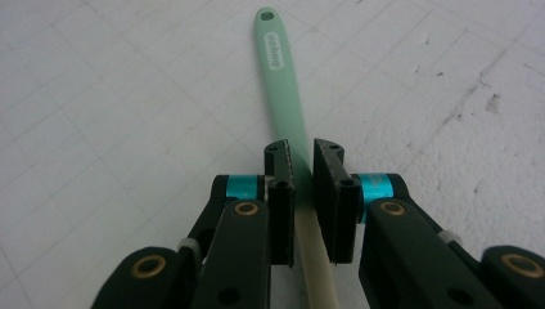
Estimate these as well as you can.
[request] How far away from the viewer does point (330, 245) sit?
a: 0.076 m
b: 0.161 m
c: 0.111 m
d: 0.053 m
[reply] a
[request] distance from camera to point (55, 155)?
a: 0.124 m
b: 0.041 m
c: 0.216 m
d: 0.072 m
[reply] a
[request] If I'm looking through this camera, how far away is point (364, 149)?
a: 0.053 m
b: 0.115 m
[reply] b
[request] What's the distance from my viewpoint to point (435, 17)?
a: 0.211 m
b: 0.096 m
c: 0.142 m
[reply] c
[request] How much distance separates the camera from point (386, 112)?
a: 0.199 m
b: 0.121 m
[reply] b
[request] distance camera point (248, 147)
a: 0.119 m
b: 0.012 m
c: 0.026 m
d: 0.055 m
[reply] a
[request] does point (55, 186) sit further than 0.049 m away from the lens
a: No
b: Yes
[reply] b
